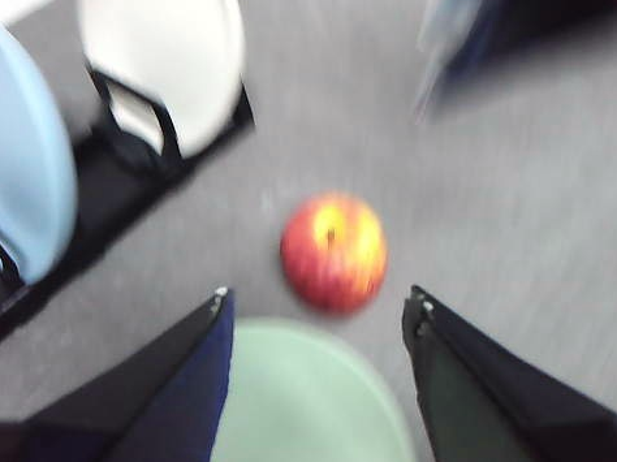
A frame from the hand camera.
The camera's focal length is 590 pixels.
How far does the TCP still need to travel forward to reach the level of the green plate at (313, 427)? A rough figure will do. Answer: 18 centimetres
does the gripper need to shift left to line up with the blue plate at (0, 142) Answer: Yes
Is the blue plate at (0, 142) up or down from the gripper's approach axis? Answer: Down
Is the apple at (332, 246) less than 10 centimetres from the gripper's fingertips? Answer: No
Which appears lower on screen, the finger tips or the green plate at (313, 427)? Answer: The green plate at (313, 427)
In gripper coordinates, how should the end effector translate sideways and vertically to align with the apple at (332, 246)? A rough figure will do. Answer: Right 1 centimetre, then down 10 centimetres
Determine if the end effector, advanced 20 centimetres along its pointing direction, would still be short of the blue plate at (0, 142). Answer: Yes
